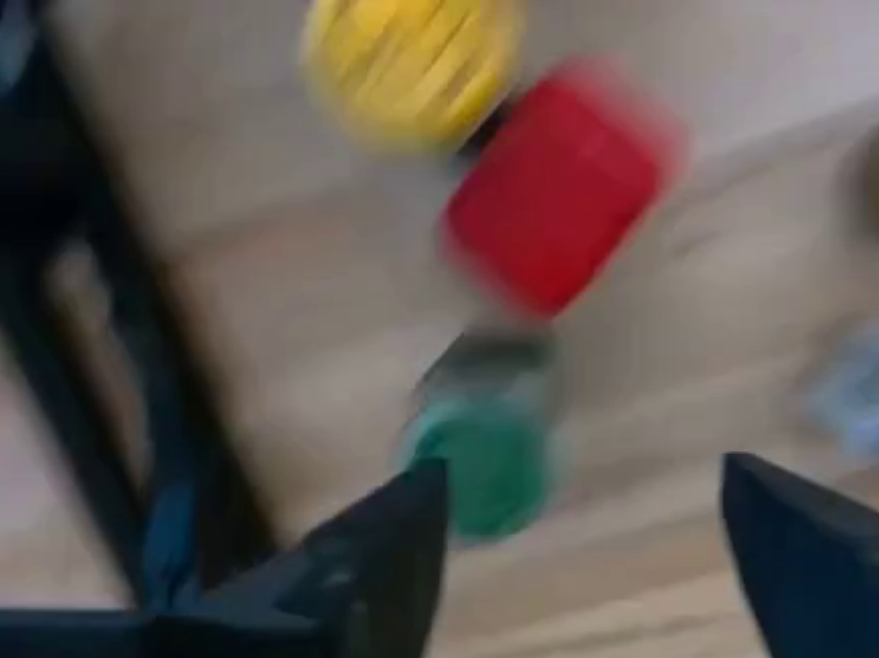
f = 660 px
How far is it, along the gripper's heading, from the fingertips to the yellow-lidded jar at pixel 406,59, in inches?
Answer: 3.5 in
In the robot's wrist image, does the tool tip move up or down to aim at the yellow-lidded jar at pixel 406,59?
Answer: Up
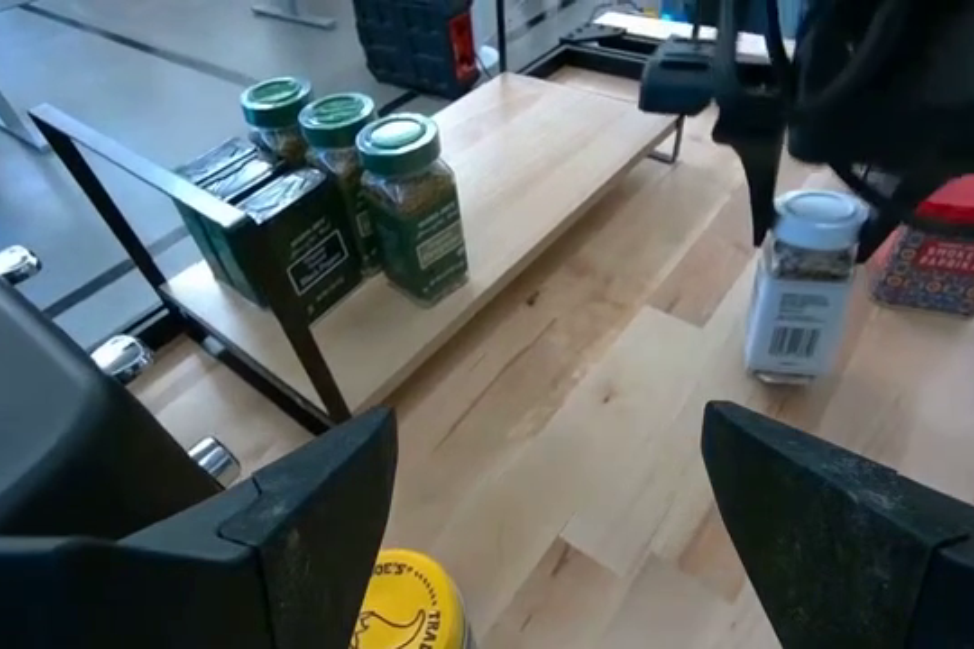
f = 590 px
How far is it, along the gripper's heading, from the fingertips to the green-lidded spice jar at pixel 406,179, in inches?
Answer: 9.0 in
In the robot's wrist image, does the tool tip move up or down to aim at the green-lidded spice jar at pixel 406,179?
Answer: Up
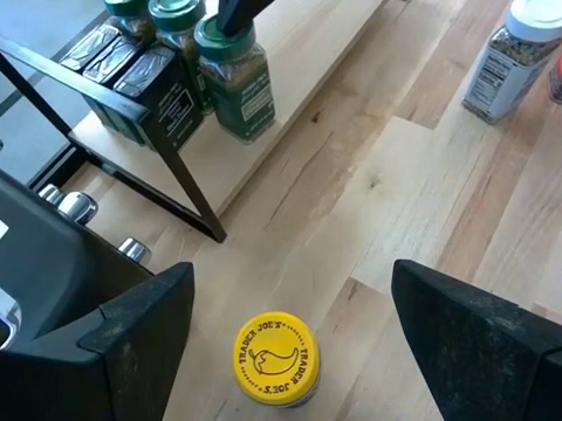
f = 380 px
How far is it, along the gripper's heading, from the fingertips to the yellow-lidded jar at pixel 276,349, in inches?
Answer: 3.0 in
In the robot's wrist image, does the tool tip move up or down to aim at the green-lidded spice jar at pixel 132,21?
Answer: Up
